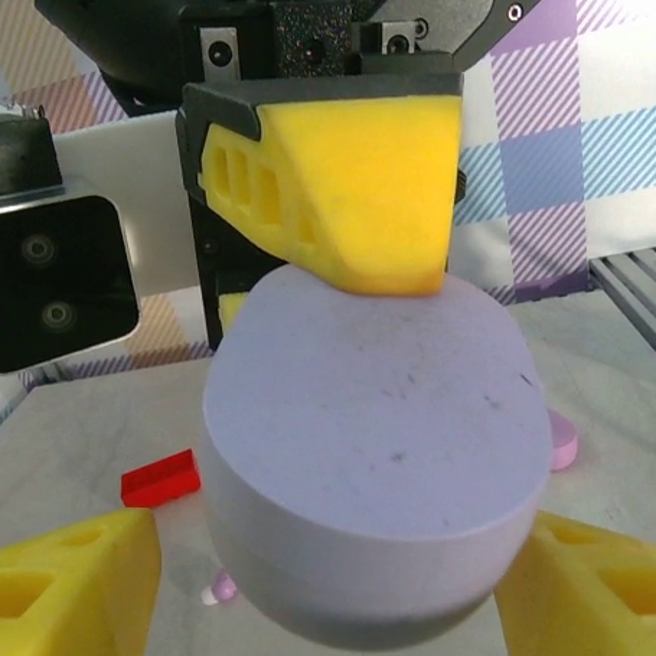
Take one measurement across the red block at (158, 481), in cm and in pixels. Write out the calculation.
Real size ≈ 3.5 cm
Edge pixels: (152, 463), (166, 500)
Size in pixels = √((166 - 152)² + (500 - 463)²) = 40 px
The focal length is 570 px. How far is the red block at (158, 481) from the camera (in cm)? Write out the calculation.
Distance = focal length · real size / size in pixels = 570 · 3.5 / 40 = 49.9 cm
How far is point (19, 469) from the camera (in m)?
0.578
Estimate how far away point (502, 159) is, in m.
0.640
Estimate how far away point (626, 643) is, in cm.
5.6
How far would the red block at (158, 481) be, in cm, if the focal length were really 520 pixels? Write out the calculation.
Distance = focal length · real size / size in pixels = 520 · 3.5 / 40 = 45.5 cm
